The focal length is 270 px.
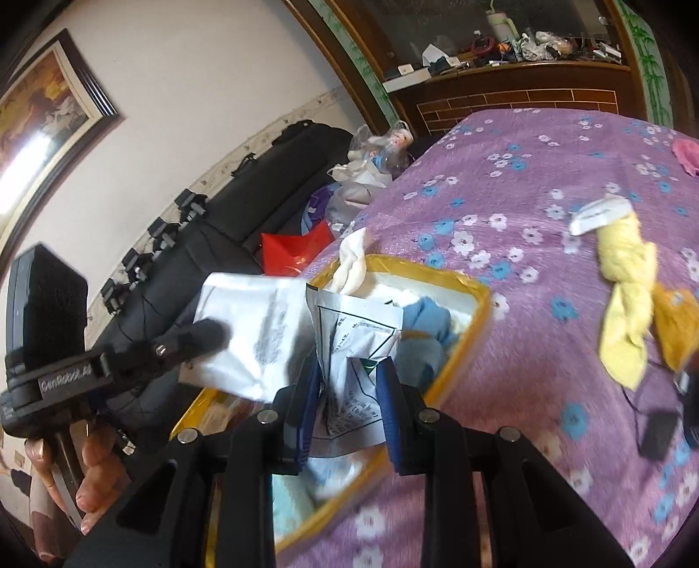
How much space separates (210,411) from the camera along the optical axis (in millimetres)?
244

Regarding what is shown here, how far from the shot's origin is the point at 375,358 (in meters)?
0.112

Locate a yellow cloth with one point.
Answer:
(624, 284)

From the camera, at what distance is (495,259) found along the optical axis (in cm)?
23.4

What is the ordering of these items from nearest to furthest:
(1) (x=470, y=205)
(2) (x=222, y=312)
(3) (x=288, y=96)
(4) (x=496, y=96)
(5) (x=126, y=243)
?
1. (2) (x=222, y=312)
2. (1) (x=470, y=205)
3. (4) (x=496, y=96)
4. (5) (x=126, y=243)
5. (3) (x=288, y=96)

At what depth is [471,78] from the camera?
30.27 inches

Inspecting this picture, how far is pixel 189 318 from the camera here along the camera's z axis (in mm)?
952

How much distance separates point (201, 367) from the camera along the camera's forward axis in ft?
0.466

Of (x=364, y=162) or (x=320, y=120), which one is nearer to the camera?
(x=364, y=162)

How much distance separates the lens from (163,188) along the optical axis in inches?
38.83

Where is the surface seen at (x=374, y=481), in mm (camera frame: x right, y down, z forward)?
(17, 118, 138)

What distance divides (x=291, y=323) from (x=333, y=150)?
1.318 meters

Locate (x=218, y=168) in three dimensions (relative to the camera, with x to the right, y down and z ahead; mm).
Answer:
(-652, -630, 1139)

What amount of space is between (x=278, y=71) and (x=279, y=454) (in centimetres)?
180.3

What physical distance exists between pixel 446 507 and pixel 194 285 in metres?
1.120

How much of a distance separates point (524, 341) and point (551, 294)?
52mm

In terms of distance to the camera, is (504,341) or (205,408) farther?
(205,408)

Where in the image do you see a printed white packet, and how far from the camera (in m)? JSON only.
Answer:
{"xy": [354, 345], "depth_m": 0.113}

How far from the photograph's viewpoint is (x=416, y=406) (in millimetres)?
85
